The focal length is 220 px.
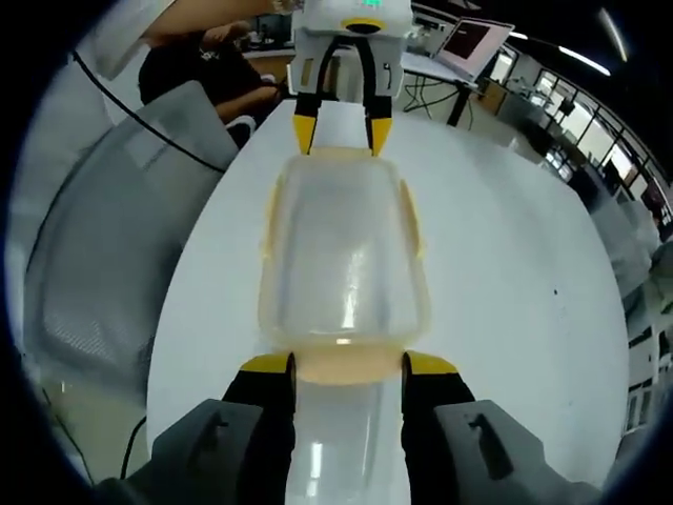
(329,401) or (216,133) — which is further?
(216,133)

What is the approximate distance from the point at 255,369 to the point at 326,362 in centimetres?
4.2

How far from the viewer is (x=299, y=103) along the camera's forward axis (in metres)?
0.16

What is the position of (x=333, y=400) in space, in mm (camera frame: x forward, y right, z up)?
(175, -10, -134)

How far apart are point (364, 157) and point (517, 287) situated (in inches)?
11.31

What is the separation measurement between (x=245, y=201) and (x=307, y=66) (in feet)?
0.66

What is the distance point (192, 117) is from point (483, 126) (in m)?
4.05

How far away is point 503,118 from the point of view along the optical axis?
3.31 m

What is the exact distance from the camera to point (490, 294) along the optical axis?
0.816ft

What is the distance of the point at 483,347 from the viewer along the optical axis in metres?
0.21

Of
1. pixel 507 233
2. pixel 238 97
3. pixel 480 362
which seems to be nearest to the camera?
pixel 480 362

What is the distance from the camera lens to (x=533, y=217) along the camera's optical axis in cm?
35.8

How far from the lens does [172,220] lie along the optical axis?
25.7 centimetres

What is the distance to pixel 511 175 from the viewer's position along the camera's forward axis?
433 millimetres

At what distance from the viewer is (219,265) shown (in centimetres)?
23.1

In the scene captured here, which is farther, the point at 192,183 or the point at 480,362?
the point at 192,183

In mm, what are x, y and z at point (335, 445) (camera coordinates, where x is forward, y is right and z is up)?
(151, -8, -176)

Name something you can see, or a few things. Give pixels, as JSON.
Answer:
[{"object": "laptop", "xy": [472, 42]}, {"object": "grey chair", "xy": [116, 241]}, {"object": "container", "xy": [343, 263]}, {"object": "person", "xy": [210, 79]}]
